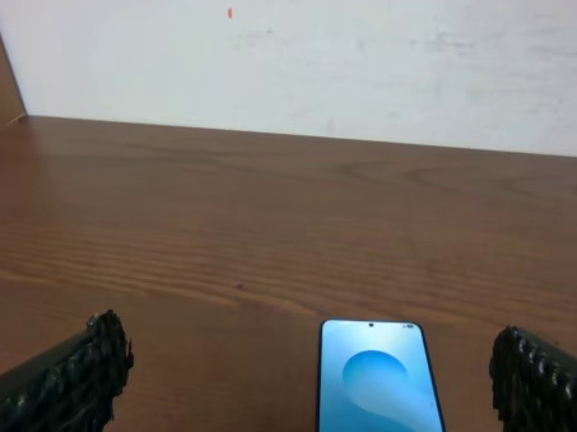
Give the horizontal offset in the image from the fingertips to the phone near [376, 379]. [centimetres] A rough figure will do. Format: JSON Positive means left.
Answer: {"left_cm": -4}
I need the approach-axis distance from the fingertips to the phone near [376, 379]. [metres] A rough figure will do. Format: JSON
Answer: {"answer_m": 0.12}
